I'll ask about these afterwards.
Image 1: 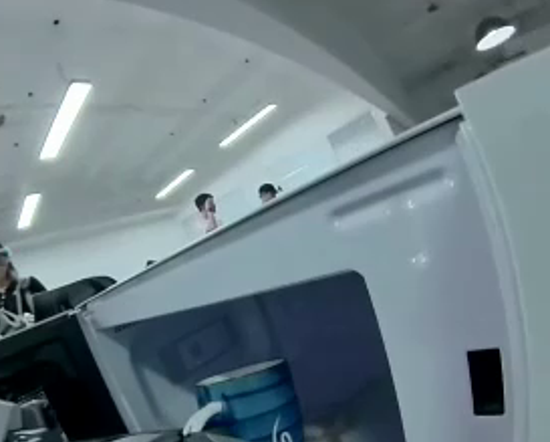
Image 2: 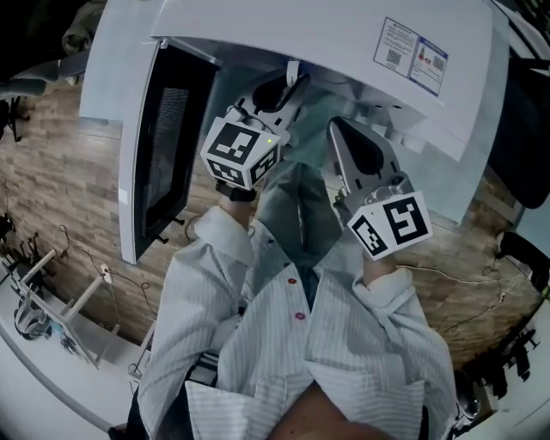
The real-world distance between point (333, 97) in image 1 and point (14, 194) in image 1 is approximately 5.6 meters.
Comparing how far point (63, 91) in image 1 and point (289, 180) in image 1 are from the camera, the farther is point (289, 180) in image 1.
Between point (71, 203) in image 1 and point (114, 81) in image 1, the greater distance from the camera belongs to point (71, 203) in image 1.
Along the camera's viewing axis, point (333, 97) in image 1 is 5.2 meters out.
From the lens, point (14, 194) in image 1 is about 3.9 meters away.
